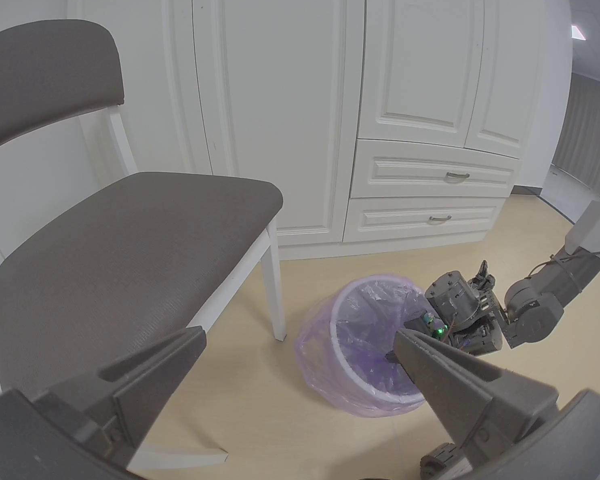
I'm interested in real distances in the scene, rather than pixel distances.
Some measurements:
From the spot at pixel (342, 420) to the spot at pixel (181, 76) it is 88 cm.
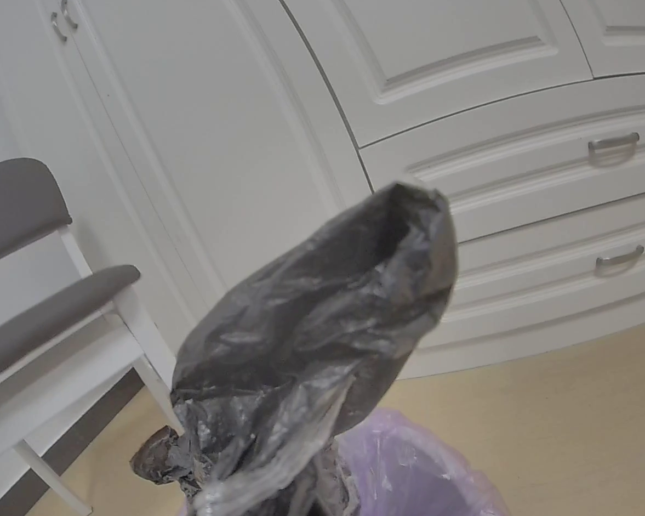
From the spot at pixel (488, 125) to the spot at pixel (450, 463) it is 41 cm.
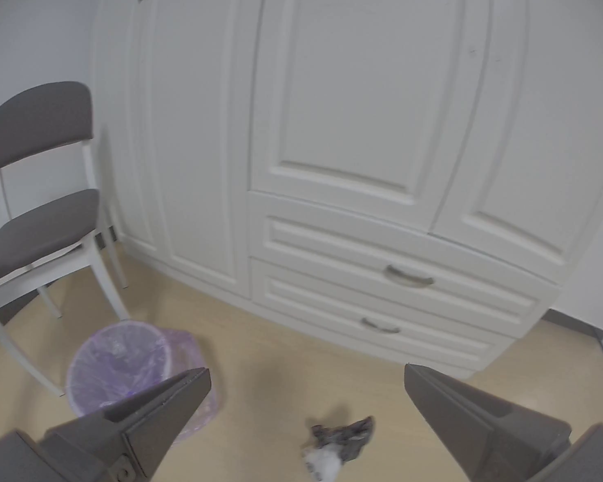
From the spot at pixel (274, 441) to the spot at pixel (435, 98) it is 77 cm.
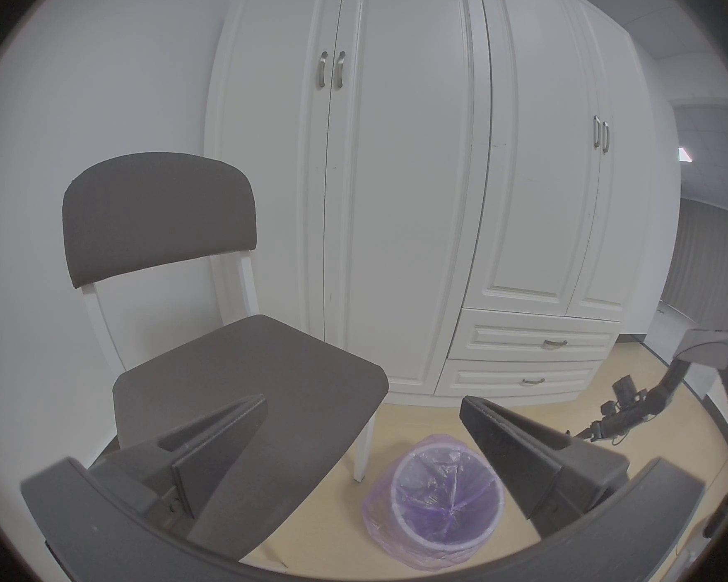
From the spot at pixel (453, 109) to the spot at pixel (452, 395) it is 89 cm.
